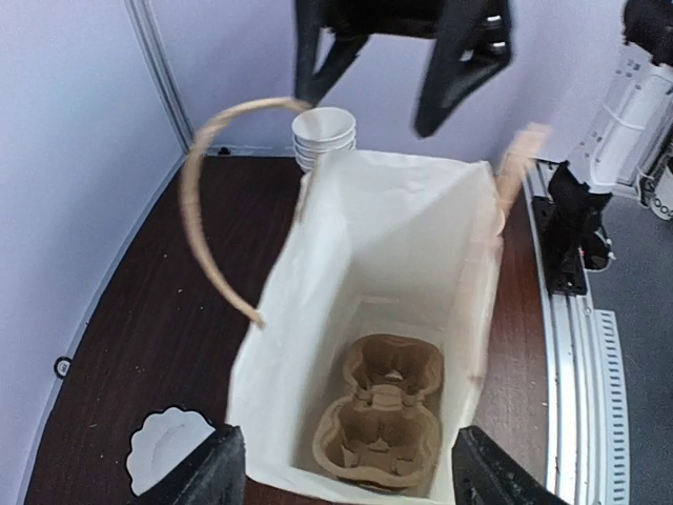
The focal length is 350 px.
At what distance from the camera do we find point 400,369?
389mm

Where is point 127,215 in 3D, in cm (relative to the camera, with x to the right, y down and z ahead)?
(-42.8, -9.5, 60.1)

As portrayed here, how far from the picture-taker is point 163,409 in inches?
15.80

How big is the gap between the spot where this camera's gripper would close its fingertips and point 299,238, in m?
0.150

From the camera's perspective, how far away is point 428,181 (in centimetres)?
24.7

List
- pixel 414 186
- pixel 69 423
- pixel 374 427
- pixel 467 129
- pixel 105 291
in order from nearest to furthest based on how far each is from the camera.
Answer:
pixel 414 186 → pixel 374 427 → pixel 69 423 → pixel 105 291 → pixel 467 129

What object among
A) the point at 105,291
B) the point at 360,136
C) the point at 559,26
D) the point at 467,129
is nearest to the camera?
the point at 559,26

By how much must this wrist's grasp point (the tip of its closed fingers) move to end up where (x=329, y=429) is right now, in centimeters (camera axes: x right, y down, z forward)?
(-1.5, 9.1, 19.1)

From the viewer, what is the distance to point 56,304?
44.8 cm

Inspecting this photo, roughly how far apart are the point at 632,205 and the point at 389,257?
23.50 inches

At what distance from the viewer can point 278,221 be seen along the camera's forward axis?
579 mm

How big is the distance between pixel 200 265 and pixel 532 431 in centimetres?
53.3

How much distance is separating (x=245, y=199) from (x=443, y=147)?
0.399 metres

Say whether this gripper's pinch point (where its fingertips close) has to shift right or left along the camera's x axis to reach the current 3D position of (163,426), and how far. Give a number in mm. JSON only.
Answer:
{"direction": "left", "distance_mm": 226}

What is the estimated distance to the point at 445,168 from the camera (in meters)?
0.235

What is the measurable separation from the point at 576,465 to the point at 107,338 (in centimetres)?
68.7

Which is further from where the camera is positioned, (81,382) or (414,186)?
(81,382)

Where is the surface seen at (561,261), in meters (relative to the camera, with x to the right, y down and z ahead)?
(0.332, -0.003, 0.477)

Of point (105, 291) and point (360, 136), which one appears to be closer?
point (105, 291)

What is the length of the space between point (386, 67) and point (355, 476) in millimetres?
600

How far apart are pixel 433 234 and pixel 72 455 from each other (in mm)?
564

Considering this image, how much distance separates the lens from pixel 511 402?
1.249ft

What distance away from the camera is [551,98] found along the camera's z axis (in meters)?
0.525

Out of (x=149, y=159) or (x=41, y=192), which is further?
(x=149, y=159)

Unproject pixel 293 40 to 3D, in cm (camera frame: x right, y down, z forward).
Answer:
(-9.1, -39.2, 53.5)

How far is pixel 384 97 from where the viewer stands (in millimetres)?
604

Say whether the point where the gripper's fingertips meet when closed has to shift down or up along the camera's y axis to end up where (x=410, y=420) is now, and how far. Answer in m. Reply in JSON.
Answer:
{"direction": "down", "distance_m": 0.090}
